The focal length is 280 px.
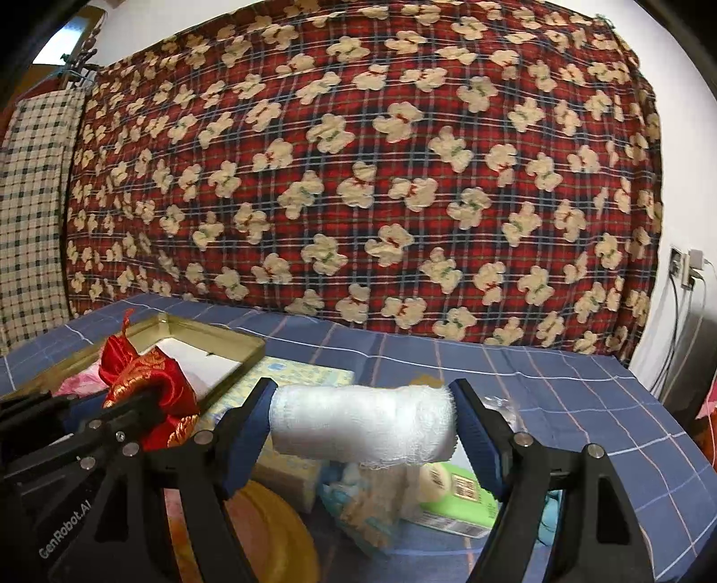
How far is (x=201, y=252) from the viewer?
47.7 cm

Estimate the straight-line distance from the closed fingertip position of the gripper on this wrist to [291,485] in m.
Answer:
0.082

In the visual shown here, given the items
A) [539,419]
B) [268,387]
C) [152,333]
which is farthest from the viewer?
[152,333]

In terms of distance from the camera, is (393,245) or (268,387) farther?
(393,245)

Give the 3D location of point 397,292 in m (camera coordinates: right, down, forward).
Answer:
(0.062, -0.029, 0.475)

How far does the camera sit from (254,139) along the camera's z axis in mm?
392

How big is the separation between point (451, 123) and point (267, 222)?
35.6 cm

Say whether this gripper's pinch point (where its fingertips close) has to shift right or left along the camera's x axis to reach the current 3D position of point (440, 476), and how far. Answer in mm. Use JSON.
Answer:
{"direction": "right", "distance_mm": 51}

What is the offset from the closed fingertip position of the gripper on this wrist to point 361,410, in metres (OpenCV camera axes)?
(-0.001, 0.002, -0.029)

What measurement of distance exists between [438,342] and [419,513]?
0.357 meters

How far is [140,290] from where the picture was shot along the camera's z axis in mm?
584

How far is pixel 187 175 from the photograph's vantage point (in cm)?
42.6

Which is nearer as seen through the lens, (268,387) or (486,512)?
(268,387)

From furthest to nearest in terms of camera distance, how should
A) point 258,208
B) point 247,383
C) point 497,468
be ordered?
point 258,208 > point 247,383 > point 497,468

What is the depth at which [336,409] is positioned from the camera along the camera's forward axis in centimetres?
10.0

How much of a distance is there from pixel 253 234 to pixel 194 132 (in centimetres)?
27.4

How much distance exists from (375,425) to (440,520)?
104mm

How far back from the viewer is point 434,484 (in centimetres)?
14.5

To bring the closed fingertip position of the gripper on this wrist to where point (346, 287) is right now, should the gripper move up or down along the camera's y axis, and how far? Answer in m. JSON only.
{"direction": "up", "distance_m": 0.074}

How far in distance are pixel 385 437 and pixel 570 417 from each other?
322mm

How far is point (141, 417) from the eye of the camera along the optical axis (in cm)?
9.1

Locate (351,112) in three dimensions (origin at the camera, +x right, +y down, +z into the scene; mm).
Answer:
(-17, -319, 364)

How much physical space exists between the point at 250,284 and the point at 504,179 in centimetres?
49.6

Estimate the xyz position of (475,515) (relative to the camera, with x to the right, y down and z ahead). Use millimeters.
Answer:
(73, 133, 129)

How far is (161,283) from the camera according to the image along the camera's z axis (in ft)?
1.817

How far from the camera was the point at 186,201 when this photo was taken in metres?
0.442

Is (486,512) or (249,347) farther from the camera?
(249,347)
